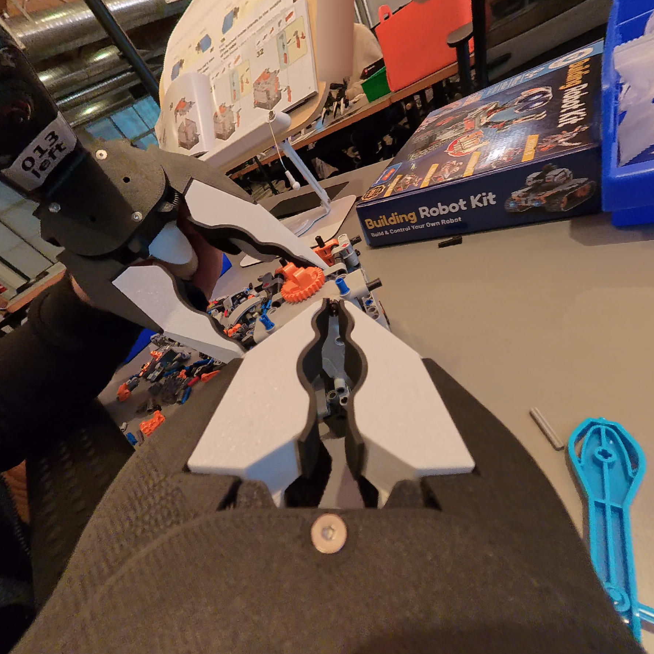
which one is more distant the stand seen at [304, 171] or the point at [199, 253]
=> That would be the stand seen at [304, 171].
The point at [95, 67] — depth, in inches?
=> Around 187.8 inches.
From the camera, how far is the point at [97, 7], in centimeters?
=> It's about 90.7 centimeters away.
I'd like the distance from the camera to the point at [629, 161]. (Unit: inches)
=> Roughly 10.3 inches.
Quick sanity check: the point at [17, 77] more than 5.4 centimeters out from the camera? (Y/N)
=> Y.
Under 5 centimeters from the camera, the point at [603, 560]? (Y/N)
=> N.
